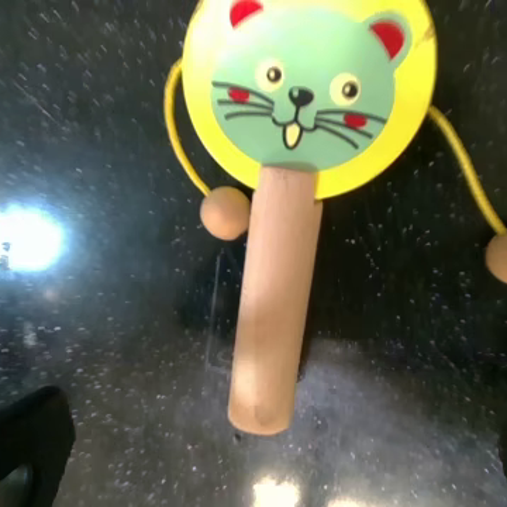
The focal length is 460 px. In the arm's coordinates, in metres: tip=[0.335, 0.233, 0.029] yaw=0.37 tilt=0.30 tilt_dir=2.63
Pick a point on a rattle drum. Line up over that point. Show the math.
Rattle drum: at (297, 155)
Spot straight below the gripper: (293, 399)
Error right in the image ≈ 0.000 m
Error up in the image ≈ 0.052 m
Image right, in the arm's axes = (cos(yaw), sin(yaw)) = (cos(0.37), sin(0.37)) = (0.932, 0.362)
Image up, in the arm's axes = (-sin(yaw), cos(yaw)) = (-0.362, 0.932)
Move = error right × image right + error up × image up = 0.000 × (0.932, 0.362) + 0.052 × (-0.362, 0.932) = (-0.019, 0.048) m
Goal = tip + move = (0.335, 0.233) + (-0.019, 0.048) = (0.316, 0.281) m
Distance to move = √((-0.019)² + 0.048²) = 0.052 m
Lined up before moving (within 0.02 m)? 0.052 ≥ 0.02, so no
